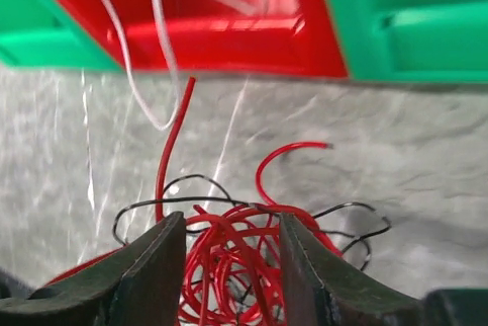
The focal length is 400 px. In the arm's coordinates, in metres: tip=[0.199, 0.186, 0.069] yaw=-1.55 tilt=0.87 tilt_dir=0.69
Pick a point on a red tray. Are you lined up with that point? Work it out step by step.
Red tray: at (289, 41)
Where the gripper would land, going straight down: (306, 186)
Error right in the picture ≈ 0.014 m (measured parallel to the ground, though from here the point appears left of the landing spot)
Error up in the picture ≈ 0.064 m
Picture right, in the arm's axes = (cos(yaw), sin(yaw)) = (cos(-1.55), sin(-1.55)) = (0.021, -1.000)
Picture up, in the arm's axes = (-sin(yaw), cos(yaw)) = (1.000, 0.021)
Move = error right · picture right + error up · picture up = 0.014 · (0.021, -1.000) + 0.064 · (1.000, 0.021) = (0.064, -0.013) m
Target = tip + move = (0.199, 0.186) + (0.064, -0.013) = (0.263, 0.173) m
Distance to move = √(0.064² + (-0.013)²) = 0.065 m
Lined up (within 0.02 m)? 0.065 ≥ 0.02, so no
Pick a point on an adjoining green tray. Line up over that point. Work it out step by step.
Adjoining green tray: at (392, 7)
Where the gripper would land, going straight down: (306, 186)
Error right in the picture ≈ 0.047 m
Error up in the picture ≈ 0.073 m
Picture right, in the arm's axes = (cos(yaw), sin(yaw)) = (cos(-1.55), sin(-1.55)) = (0.021, -1.000)
Picture up, in the arm's axes = (-sin(yaw), cos(yaw)) = (1.000, 0.021)
Move = error right · picture right + error up · picture up = 0.047 · (0.021, -1.000) + 0.073 · (1.000, 0.021) = (0.074, -0.045) m
Target = tip + move = (0.199, 0.186) + (0.074, -0.045) = (0.273, 0.141) m
Distance to move = √(0.074² + (-0.045)²) = 0.087 m
Lined up before moving (within 0.02 m)? 0.087 ≥ 0.02, so no
